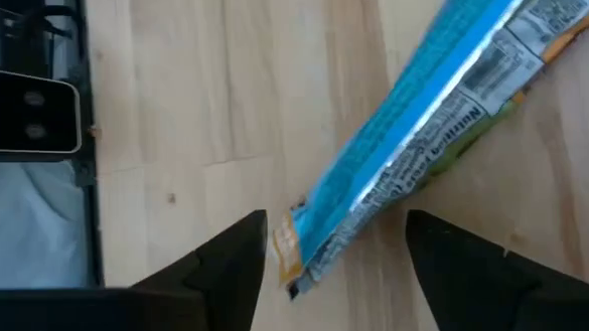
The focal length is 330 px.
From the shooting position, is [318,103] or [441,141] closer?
[441,141]

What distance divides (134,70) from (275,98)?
3.80 inches

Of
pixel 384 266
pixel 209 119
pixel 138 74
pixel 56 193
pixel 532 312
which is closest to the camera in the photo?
pixel 532 312

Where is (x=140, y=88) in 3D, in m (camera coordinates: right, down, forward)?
(-0.084, -0.042, 0.180)

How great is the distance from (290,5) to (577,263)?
129 mm

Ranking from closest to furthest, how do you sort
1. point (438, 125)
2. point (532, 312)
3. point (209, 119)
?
point (532, 312)
point (438, 125)
point (209, 119)

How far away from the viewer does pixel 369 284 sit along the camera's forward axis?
114 millimetres

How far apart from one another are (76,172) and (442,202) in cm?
20.9

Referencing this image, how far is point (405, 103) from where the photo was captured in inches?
3.41

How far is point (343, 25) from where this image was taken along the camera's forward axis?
0.394 ft

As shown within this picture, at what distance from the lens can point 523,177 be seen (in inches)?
3.58

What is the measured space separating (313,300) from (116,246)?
12.7 centimetres

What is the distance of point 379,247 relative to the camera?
0.367ft

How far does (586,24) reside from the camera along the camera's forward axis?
0.256ft

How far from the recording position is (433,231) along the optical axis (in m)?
0.086

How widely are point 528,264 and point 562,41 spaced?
0.057m

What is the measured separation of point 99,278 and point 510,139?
0.730ft

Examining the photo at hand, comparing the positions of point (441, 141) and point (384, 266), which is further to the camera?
point (384, 266)

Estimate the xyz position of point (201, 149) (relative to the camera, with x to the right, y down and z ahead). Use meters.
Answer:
(-0.044, -0.008, 0.156)

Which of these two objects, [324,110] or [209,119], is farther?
[209,119]

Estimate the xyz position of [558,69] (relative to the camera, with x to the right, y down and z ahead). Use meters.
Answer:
(0.073, -0.027, 0.087)

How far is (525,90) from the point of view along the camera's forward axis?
3.54 inches

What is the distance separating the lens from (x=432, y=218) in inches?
3.72
